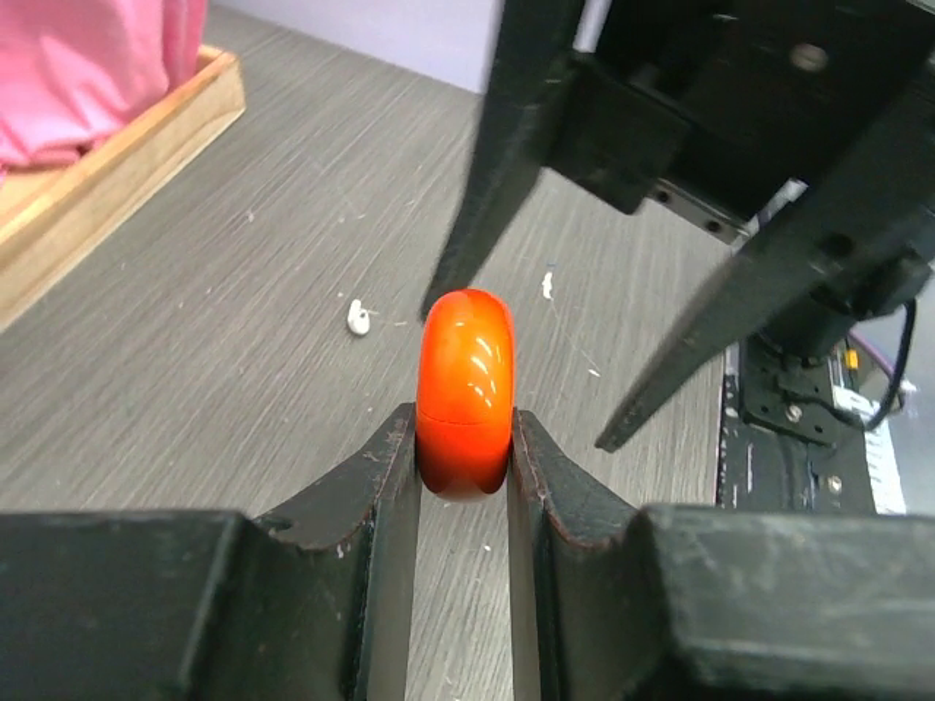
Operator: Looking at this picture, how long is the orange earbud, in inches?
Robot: Around 1.8 inches
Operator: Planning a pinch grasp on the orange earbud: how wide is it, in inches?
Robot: Around 0.8 inches
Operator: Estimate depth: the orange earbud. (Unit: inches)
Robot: Around 4.4 inches
